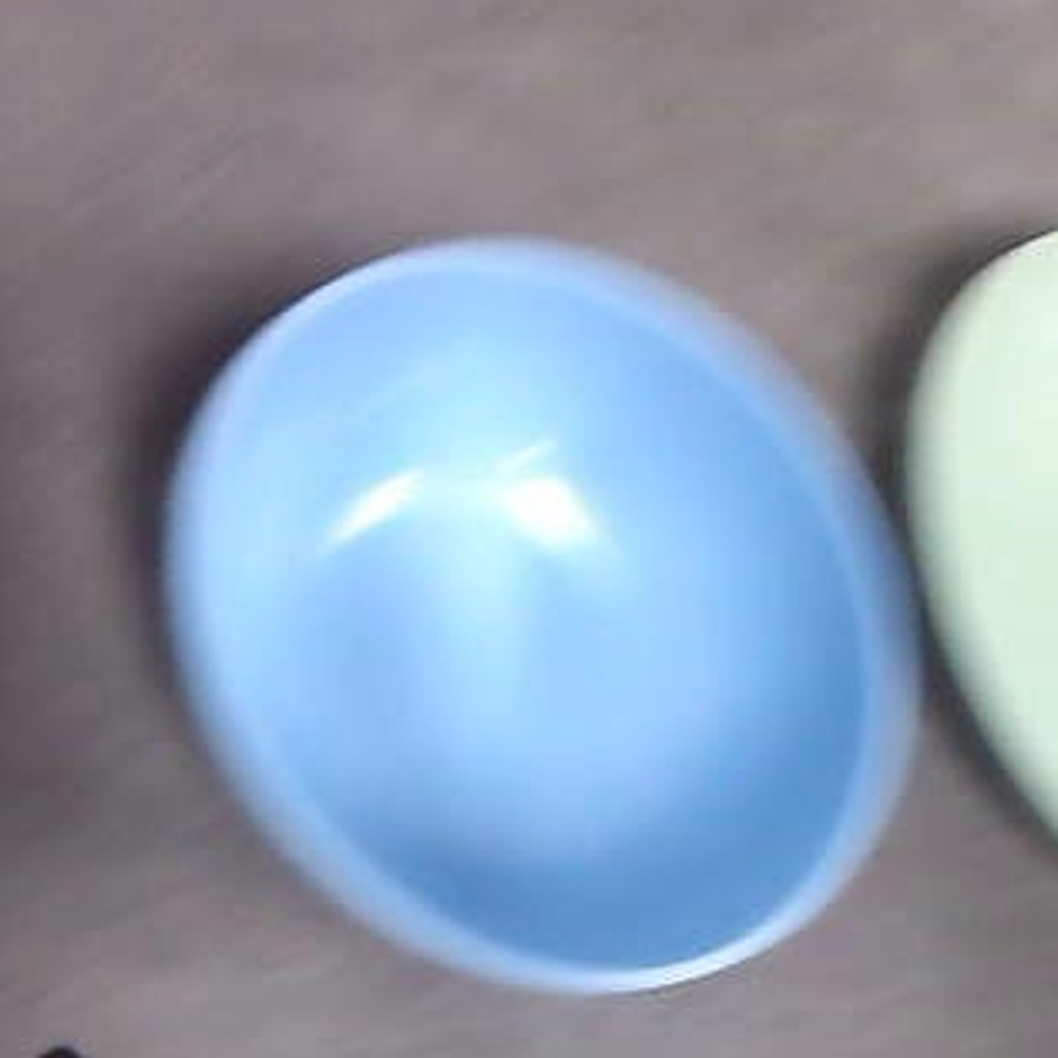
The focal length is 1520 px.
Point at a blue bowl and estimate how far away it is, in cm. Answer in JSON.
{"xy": [545, 616], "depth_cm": 31.9}
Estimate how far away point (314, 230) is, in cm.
32.4
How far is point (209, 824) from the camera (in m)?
0.284
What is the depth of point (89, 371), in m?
0.293
